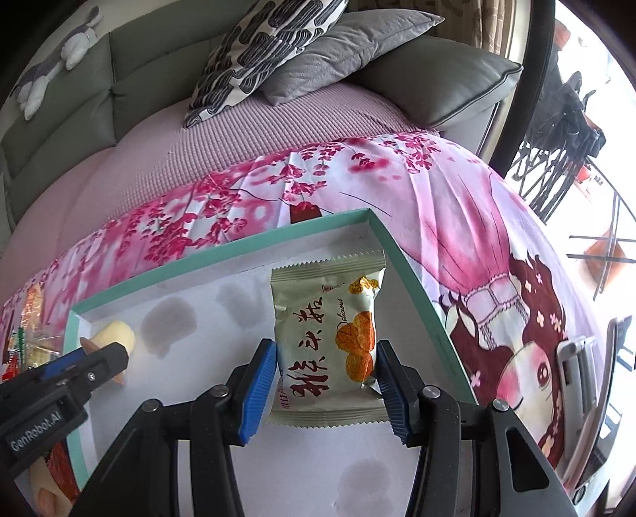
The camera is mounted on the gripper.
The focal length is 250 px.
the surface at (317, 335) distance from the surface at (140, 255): 8 inches
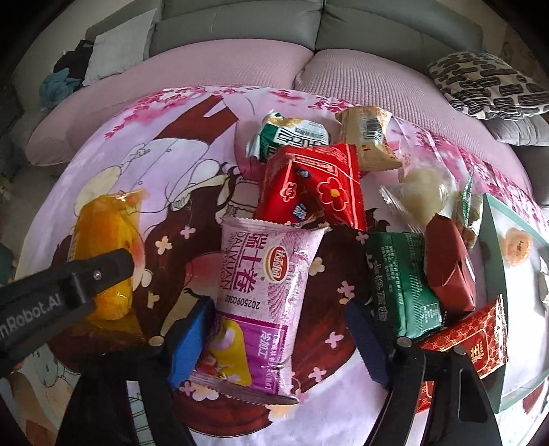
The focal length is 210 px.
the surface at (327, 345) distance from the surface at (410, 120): 14 inches
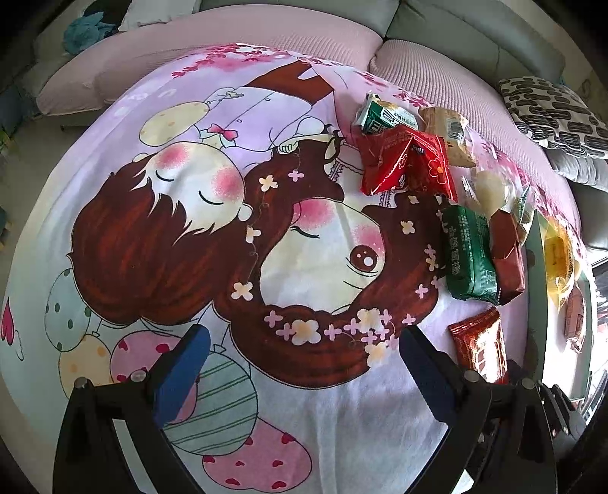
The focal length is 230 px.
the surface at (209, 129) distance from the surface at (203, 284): 5 inches
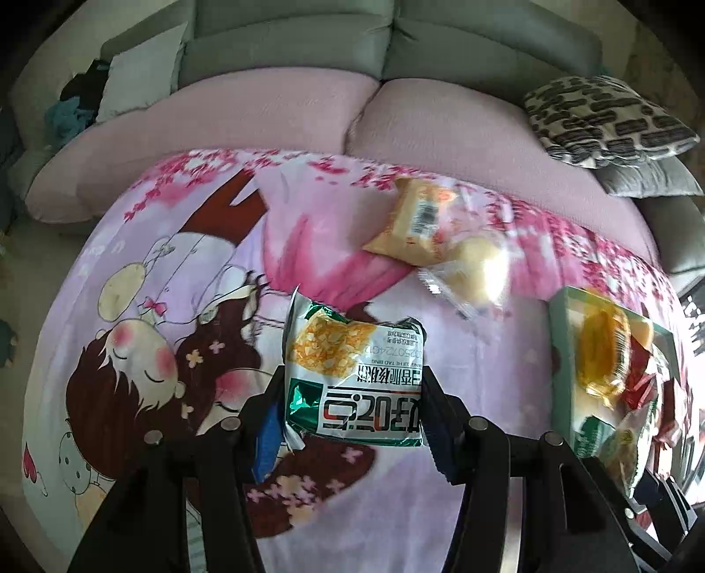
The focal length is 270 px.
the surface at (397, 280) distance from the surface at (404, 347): 5 inches
